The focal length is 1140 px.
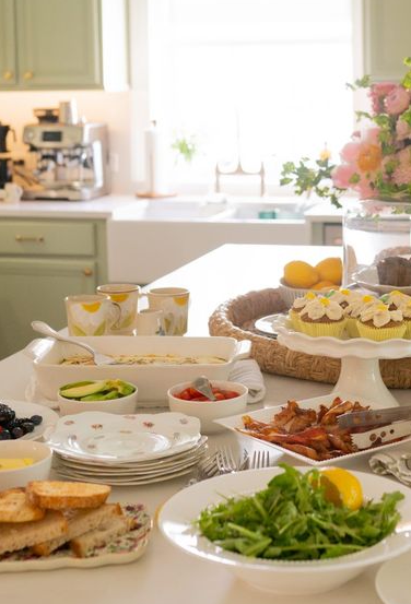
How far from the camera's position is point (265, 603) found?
1.15 meters

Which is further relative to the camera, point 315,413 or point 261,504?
point 315,413

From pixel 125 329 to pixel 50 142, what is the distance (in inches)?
117

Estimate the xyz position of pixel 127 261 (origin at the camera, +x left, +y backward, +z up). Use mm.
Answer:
(308, -4557, 161)

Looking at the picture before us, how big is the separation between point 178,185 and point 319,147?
662 millimetres

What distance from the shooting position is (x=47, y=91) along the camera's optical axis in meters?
5.08

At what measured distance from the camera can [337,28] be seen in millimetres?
5005

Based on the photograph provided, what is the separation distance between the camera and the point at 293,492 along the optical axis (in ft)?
3.85

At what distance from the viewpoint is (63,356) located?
1867 millimetres

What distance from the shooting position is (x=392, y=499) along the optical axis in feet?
3.84

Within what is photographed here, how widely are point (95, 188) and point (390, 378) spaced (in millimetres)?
3354

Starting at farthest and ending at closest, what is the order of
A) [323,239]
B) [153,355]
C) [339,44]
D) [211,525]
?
[339,44], [323,239], [153,355], [211,525]

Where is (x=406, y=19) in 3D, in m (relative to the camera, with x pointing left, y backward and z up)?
(-0.79, -4.38, 1.11)

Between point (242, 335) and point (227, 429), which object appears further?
point (242, 335)

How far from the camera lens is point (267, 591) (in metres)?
1.17

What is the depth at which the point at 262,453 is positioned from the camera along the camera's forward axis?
1.50 m

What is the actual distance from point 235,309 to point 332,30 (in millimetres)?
3054

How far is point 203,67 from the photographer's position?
5.22m

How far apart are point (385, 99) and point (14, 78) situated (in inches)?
126

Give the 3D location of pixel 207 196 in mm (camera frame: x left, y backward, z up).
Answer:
(-7, -5101, 473)

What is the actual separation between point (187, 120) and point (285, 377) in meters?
3.47

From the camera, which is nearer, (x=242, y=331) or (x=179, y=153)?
(x=242, y=331)

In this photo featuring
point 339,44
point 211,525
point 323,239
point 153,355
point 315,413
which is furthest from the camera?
point 339,44
